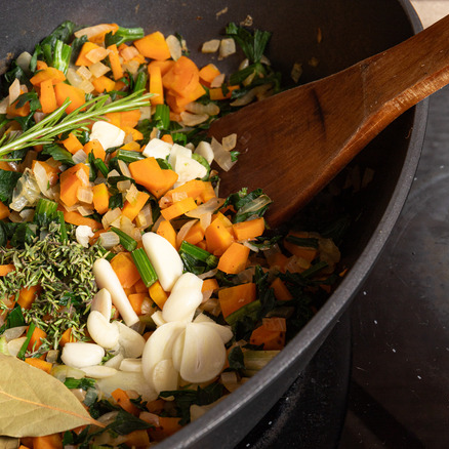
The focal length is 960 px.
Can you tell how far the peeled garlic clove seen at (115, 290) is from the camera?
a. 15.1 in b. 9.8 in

a

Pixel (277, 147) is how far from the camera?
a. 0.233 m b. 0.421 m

b

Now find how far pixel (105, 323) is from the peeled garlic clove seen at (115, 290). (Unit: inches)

0.6 in

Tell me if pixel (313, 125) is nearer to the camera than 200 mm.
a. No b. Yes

a

